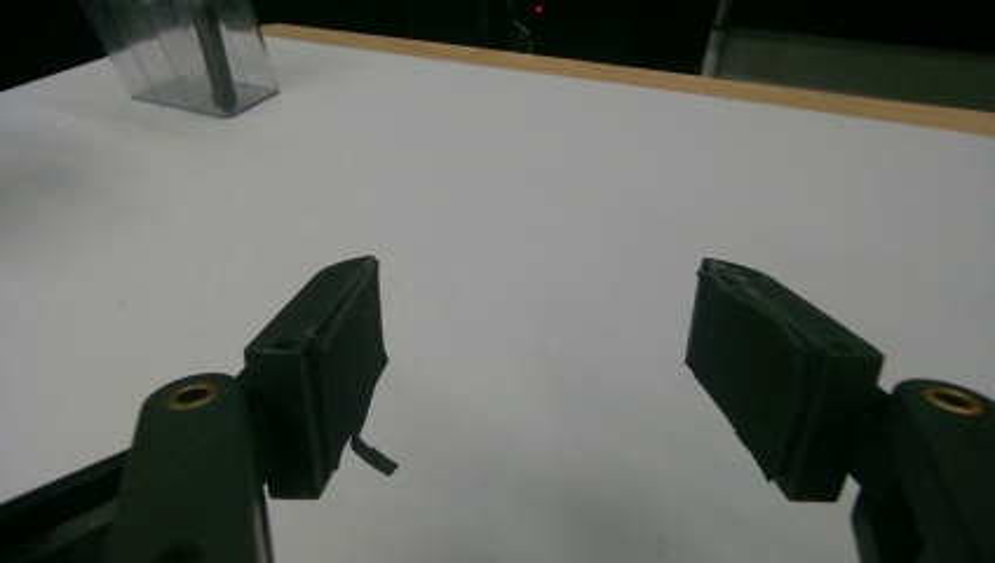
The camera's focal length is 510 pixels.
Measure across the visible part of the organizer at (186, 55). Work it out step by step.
Real span: about 13.8 cm
Edge pixels: (109, 58), (271, 58)
Span in pixels = 271 - 109 = 162 px
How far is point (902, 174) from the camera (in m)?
0.277
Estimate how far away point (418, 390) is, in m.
0.190
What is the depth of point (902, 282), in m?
0.215
